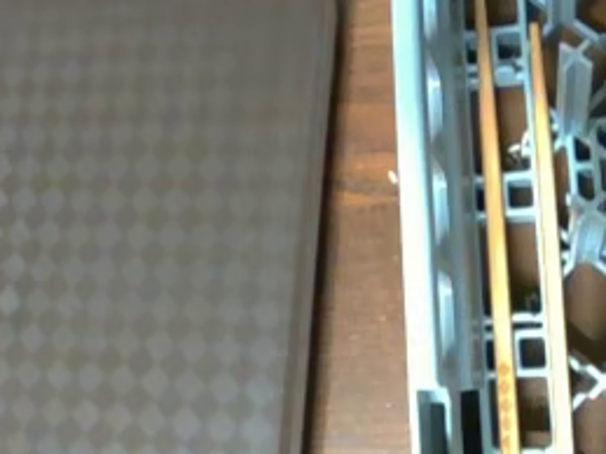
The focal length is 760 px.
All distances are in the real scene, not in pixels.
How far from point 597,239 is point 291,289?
0.481 ft

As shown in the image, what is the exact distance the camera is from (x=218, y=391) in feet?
1.174

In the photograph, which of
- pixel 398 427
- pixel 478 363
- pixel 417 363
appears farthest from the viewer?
pixel 398 427

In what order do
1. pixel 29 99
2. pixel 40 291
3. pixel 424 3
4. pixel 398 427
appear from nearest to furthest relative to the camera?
pixel 424 3 < pixel 398 427 < pixel 40 291 < pixel 29 99

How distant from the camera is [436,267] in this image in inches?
9.47

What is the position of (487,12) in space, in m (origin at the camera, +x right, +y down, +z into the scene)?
(0.085, -0.098, 0.343)

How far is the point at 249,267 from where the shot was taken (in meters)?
0.366

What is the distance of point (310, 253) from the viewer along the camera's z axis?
356 mm

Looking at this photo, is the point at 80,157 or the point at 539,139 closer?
the point at 539,139

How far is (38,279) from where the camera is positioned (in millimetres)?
402

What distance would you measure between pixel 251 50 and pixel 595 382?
22.9cm

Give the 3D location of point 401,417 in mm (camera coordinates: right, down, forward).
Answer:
(44, 84, 329)

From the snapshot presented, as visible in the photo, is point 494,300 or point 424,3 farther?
point 494,300

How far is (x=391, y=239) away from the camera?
0.347 meters

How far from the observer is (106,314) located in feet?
1.264

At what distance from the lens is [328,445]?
33.7cm

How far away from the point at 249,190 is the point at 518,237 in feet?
0.431

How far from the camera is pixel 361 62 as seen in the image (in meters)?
0.369

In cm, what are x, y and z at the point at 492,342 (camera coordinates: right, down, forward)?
(8.0, 4.8, 31.0)

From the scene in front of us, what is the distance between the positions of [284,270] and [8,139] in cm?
17.7

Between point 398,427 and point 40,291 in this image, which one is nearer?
point 398,427

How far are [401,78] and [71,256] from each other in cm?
21.8

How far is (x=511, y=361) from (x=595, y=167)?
0.288 ft
